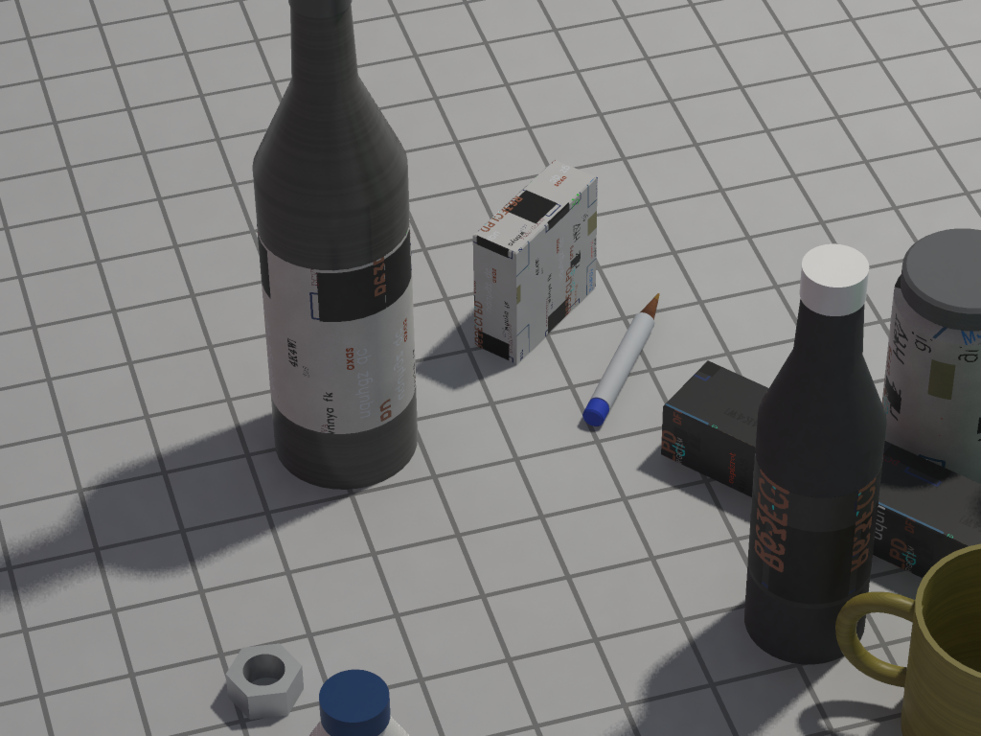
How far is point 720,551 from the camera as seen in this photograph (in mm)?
1534

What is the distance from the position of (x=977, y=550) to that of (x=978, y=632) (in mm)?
59

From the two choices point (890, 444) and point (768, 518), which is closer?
point (768, 518)

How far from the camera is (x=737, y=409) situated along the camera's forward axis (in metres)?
1.558

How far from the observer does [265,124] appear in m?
1.801

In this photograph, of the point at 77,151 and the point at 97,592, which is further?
the point at 77,151

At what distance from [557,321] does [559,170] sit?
0.085m

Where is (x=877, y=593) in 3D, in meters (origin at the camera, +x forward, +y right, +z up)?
(1.413, 0.181, -0.106)

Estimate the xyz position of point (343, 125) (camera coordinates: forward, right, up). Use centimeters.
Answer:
(143.2, -7.0, 11.6)

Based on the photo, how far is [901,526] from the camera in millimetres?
1504

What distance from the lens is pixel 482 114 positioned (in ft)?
5.924

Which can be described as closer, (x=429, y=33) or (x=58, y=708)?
(x=58, y=708)

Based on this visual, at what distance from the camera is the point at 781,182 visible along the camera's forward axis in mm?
1754

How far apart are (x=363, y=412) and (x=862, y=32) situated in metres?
0.498

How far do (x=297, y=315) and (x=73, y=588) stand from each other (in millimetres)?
181

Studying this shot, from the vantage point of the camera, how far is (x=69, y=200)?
5.738 ft

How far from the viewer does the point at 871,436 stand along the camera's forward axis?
1.388 m
